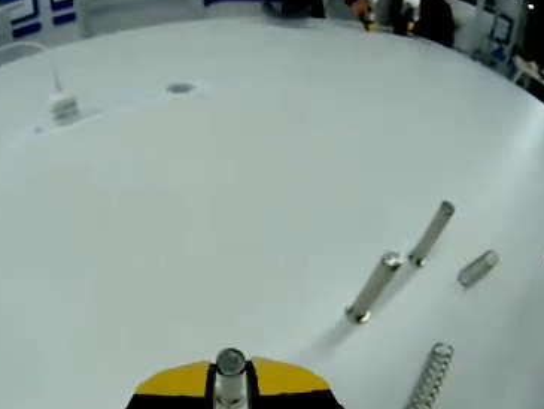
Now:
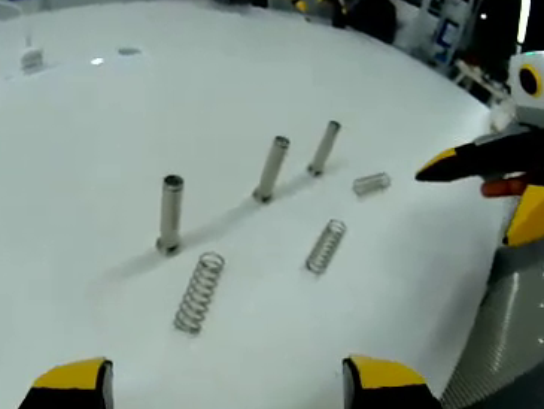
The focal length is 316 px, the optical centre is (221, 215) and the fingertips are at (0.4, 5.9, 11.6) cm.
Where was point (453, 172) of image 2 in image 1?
out of view
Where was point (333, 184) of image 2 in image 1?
[434, 272]
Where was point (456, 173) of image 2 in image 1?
out of view
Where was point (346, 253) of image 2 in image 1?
[452, 380]
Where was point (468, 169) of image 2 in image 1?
out of view
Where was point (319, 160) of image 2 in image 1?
[423, 249]
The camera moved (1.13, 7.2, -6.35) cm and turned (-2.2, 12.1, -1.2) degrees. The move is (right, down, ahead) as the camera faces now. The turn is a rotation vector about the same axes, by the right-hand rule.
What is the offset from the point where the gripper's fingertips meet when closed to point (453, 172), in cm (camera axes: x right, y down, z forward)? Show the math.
In image 1: out of view, so can't triangulate
Estimated depth ≈ 23.1 cm
Right of the camera ≈ 21.2 cm
Down from the camera ≈ -3.9 cm
From the fingertips = (right, down, depth) − fingertips = (21.2, -3.9, 23.1) − (0.4, 5.9, 11.6) = (20.8, -9.8, 11.5) cm
Between the fingers? no
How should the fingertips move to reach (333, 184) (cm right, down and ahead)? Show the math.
In image 1: (434, 272)
Lens distortion: too large to triangulate
Estimated depth ≈ 30.0 cm
Right of the camera ≈ 11.0 cm
Down from the camera ≈ -3.0 cm
From the fingertips = (right, down, depth) − fingertips = (11.0, -3.0, 30.0) − (0.4, 5.9, 11.6) = (10.6, -8.9, 18.4) cm
Between the fingers? no
